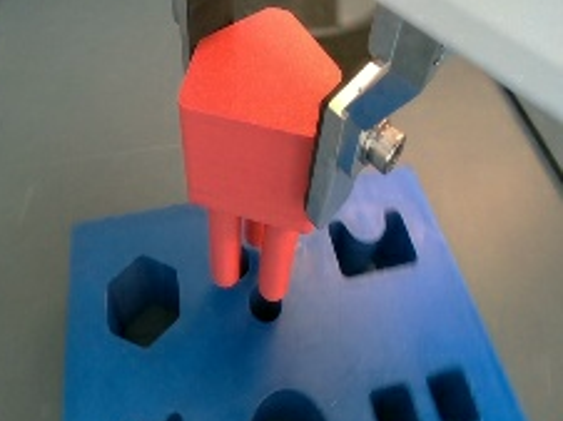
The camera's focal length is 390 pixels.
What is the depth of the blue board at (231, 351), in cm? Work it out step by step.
True size: about 22.8 cm
Endpoints: (68, 351), (492, 351)
Apparent size = 492 - 68 = 424 px
Distance from the camera = focal length * true size / apparent size = 390 * 22.8 / 424 = 21.0 cm
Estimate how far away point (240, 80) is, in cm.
13.3
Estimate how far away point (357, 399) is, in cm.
19.7
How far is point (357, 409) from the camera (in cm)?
19.5
